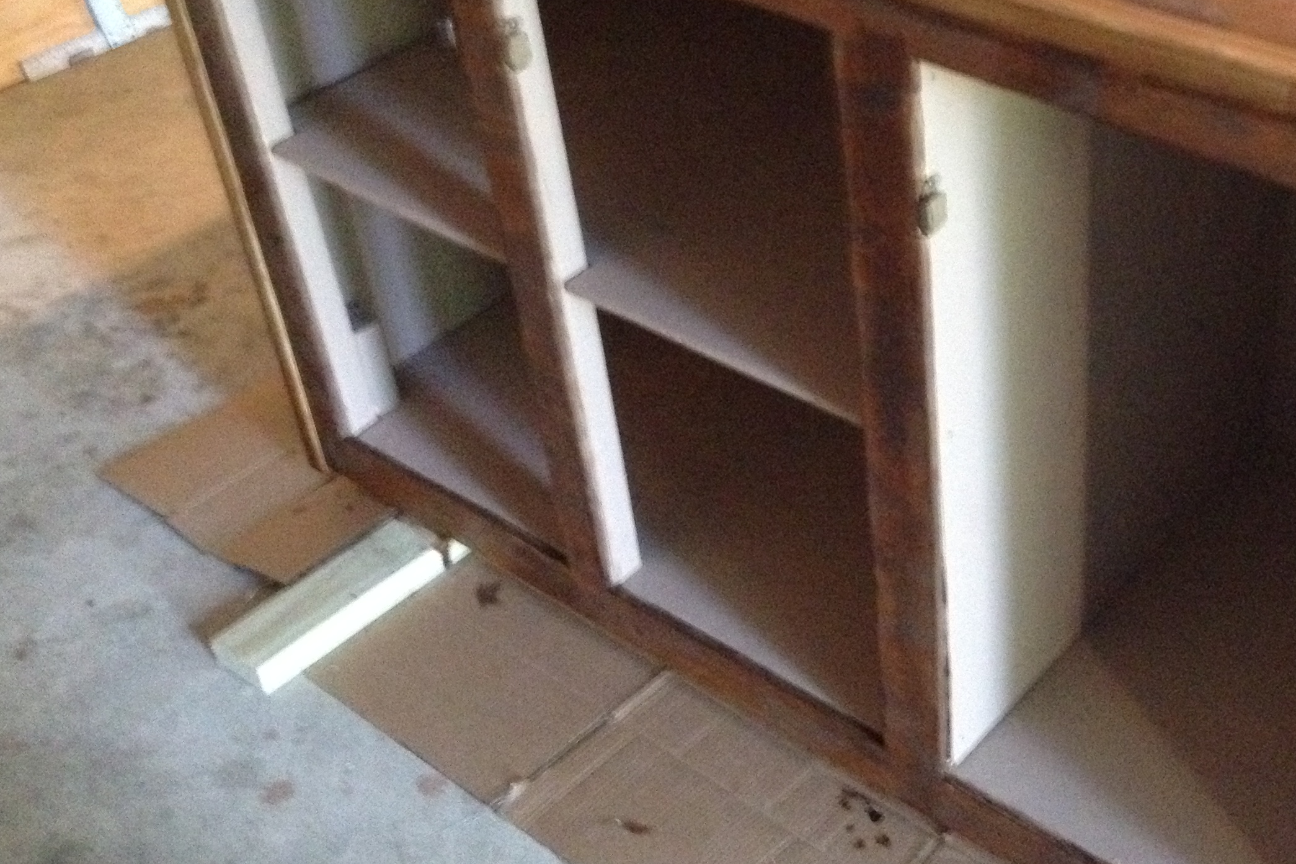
Q1. Estimate how far the cabinet side panel located at (1007, 387) lies from the vertical wooden divider located at (897, 395) in the physical scene. [centimetres] Tell me briefly.
A1. Just about 11 cm.

Q2. Kindly provide the distance between the point at (541, 211) and the point at (338, 767). [centimetres] Tell me briefly.
A2. Approximately 59 cm.

Q3. So how far away from us is the point at (207, 569) in this picture in centimetres? Answer in a sentence.
A3. That's 275 cm.

